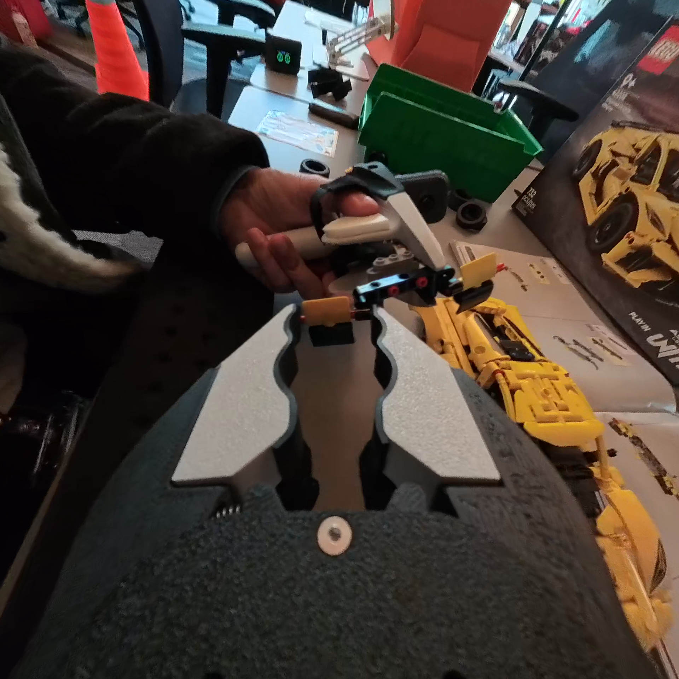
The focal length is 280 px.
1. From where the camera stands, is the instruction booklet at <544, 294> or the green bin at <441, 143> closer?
instruction booklet
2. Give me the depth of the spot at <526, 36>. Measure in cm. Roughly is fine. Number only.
241
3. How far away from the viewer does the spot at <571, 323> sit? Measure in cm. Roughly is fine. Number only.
37
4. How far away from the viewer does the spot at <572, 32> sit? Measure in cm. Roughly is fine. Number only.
231
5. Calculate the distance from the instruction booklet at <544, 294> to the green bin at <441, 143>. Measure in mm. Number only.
293
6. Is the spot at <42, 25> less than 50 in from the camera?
No
